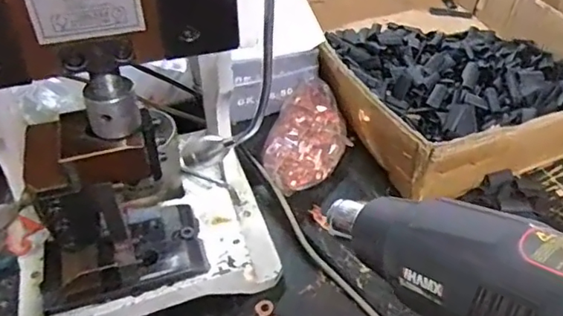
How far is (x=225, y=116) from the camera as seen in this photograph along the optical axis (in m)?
0.56

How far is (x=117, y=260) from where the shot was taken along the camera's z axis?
1.561 feet

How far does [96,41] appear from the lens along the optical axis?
0.34m

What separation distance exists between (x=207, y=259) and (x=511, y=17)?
0.66m

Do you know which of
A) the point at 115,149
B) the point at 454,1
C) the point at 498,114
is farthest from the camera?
the point at 454,1

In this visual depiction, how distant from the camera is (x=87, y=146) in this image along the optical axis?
403 millimetres

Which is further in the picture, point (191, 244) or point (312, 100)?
point (312, 100)

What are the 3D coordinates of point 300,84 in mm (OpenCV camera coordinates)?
(29, -105, 731)

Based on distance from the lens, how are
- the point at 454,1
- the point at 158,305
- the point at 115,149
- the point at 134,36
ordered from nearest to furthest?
the point at 134,36 → the point at 115,149 → the point at 158,305 → the point at 454,1

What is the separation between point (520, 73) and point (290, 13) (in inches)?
13.74

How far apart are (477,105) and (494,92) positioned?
1.59 inches

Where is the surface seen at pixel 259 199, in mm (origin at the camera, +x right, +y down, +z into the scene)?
(-23, 48, 636)

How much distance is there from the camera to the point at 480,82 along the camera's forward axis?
2.328ft

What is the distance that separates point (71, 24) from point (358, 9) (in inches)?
29.00

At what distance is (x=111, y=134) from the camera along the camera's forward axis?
0.40 metres

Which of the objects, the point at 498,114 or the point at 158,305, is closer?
the point at 158,305

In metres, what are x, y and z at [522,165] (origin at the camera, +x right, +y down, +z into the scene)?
(0.304, 0.010, 0.628)

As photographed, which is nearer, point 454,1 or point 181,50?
point 181,50

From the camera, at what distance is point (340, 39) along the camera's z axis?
825mm

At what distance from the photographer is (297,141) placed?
675mm

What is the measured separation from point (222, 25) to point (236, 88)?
0.34 meters

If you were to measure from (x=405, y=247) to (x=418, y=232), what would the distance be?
14 mm

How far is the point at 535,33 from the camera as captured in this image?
2.650ft
